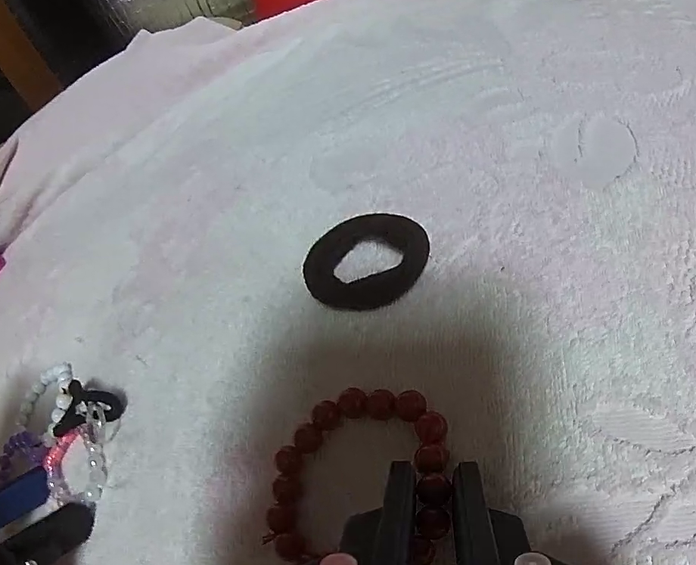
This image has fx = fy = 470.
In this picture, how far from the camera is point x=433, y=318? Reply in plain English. The depth is 0.159 metres.
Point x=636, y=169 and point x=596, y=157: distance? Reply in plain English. Approximately 0.019 metres.
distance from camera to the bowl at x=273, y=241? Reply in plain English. I'd need a view that shows the bowl, and this one doesn't.
